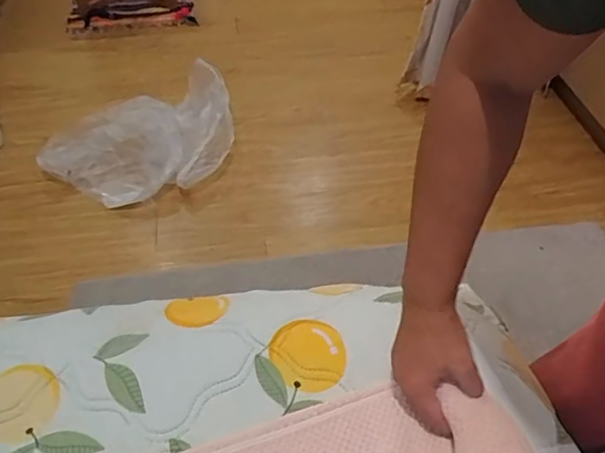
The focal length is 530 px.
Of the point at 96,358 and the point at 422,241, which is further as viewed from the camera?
the point at 96,358

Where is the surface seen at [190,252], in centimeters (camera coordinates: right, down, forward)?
(-27.7, 6.3, 131.7)

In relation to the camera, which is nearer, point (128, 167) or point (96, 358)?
point (96, 358)

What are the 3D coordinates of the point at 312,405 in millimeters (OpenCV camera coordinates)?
(11, 189, 563)

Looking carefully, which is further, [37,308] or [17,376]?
[37,308]

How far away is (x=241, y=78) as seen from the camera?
1.729 meters

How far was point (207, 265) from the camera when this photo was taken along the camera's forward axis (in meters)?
1.288

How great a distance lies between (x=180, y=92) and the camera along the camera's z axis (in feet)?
5.795

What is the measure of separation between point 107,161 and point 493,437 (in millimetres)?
1278

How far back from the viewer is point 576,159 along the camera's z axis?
1482 millimetres

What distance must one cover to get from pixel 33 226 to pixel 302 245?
696 millimetres

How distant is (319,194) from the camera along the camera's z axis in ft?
4.706

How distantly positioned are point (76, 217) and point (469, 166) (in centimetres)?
118.7

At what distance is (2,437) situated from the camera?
0.543 m

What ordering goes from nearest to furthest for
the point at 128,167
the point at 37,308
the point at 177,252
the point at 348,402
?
the point at 348,402 < the point at 37,308 < the point at 177,252 < the point at 128,167

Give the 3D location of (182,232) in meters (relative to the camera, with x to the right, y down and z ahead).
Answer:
(-0.305, 0.017, 1.356)

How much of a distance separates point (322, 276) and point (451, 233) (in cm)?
82.6

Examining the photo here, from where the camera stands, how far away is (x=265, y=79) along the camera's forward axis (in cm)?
173.8

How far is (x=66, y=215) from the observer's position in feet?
4.538

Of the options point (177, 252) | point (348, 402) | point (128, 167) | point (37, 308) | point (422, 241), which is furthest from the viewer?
point (128, 167)

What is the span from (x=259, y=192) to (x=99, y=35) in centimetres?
104.3

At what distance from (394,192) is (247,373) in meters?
0.936

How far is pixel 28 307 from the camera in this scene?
3.995ft
